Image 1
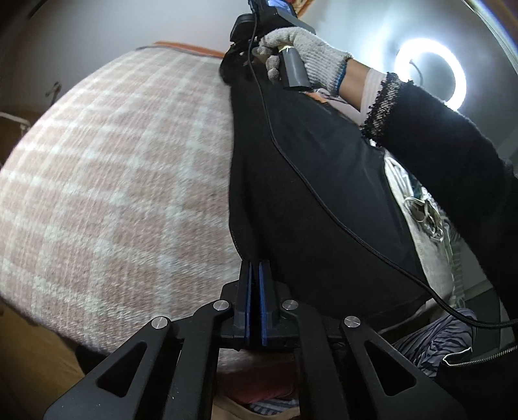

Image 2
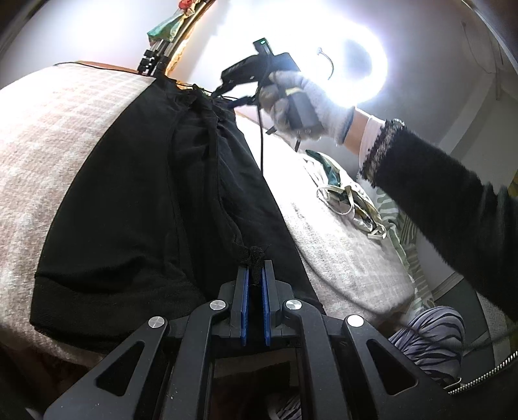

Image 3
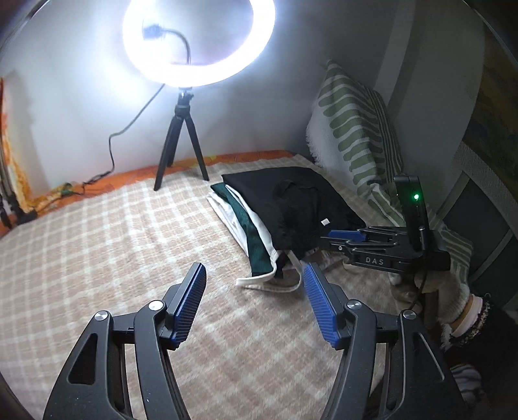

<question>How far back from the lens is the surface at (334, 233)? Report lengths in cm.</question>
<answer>26.3 centimeters</answer>
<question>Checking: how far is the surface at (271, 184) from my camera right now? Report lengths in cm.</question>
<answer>34.2 centimeters</answer>
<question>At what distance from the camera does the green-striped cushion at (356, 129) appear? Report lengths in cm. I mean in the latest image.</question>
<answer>55.8 centimeters</answer>
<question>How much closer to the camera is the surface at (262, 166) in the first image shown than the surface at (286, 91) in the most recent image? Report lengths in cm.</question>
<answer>34.2 centimeters</answer>
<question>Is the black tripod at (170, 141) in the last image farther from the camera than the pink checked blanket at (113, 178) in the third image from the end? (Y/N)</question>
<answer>Y</answer>
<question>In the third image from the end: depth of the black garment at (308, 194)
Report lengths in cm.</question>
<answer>21.5 centimeters</answer>
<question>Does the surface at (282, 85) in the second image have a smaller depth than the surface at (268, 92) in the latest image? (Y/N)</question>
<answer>Y</answer>
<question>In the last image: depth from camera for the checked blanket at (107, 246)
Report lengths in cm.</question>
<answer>24.6 centimeters</answer>
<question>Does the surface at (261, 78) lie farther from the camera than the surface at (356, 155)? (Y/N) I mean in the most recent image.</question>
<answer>N</answer>
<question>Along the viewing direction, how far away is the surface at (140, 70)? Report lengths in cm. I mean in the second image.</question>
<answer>35.4 centimeters</answer>
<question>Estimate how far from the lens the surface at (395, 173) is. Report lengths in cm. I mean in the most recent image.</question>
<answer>82.3 centimeters</answer>
